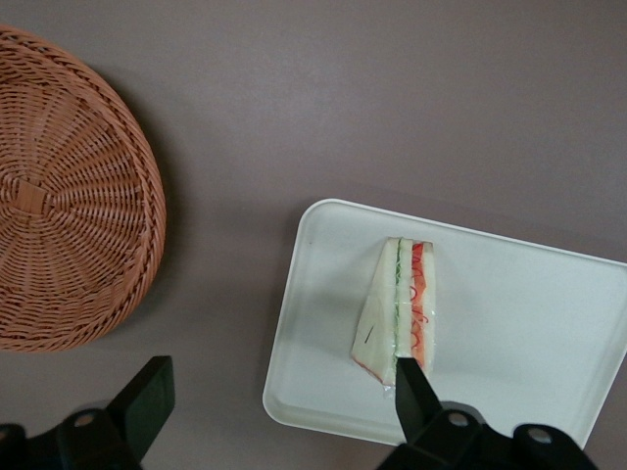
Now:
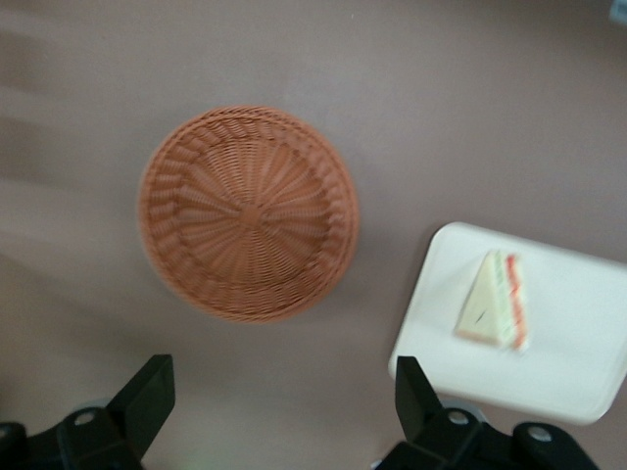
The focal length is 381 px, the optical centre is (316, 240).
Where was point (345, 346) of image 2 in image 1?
[199, 376]
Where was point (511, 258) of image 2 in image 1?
[419, 248]
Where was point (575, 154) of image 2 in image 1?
[503, 89]
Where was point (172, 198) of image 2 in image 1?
out of view
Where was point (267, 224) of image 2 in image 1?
[58, 210]
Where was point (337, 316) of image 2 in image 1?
[182, 336]
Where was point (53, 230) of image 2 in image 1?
out of view
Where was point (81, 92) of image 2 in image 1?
out of view
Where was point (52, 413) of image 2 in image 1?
out of view
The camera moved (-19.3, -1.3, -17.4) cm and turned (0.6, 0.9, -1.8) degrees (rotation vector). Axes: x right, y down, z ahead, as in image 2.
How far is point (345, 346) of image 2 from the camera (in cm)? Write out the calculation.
In image 1: (199, 376)
Lens distortion: small
Without the rotation = (199, 376) rotated by (-0.6, -0.9, 1.8) degrees = (188, 377)
Disparity in x = 188 − 345 = -157 px
Pixels from centre = 188 − 316 = -128 px
Depth = (focal length × move right − pixels from centre × move ahead) ÷ disparity = (381 × (-19.3) − (-128) × (-17.4)) ÷ (-157) = (-7353.3 − 2227.2) ÷ (-157) = -9580.5 ÷ (-157) = 61.0 cm
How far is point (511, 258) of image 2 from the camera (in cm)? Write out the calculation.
In image 1: (419, 248)
Lens distortion: small
Without the rotation = (419, 248) rotated by (-0.6, -0.9, 1.8) degrees = (412, 255)
Disparity in x = 412 − 511 = -99 px
Pixels from centre = 412 − 316 = 96 px
Depth = (focal length × move right − pixels from centre × move ahead) ÷ disparity = (381 × (-19.3) − 96 × (-17.4)) ÷ (-99) = (-7353.3 − (-1670.4)) ÷ (-99) = -5682.9 ÷ (-99) = 57.4 cm
